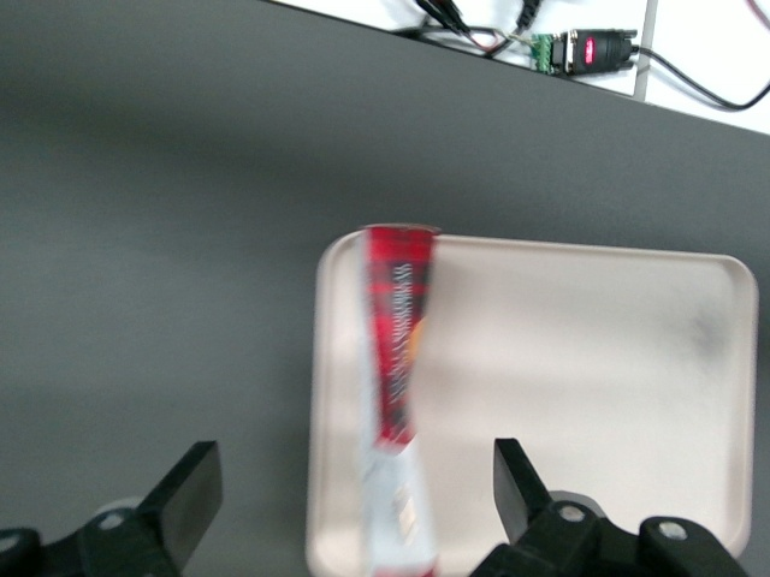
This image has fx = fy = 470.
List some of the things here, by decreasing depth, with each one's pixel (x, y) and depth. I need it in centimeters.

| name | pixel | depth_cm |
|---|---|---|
| black serial connector | [573, 52] | 38.4 |
| beige rectangular tray | [625, 378] | 38.1 |

